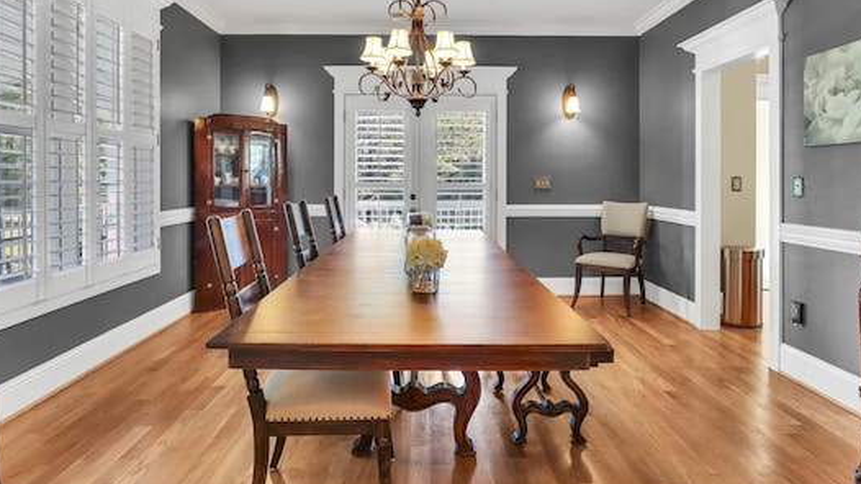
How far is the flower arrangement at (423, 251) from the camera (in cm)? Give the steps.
Endpoints: (405, 252), (447, 252)
Actual size ~ 15.1 cm
Size in pixels = 447 - 405 = 42 px
Focal length ~ 590 px
Distance = focal length * actual size / size in pixels = 590 * 15.1 / 42 = 212.1 cm
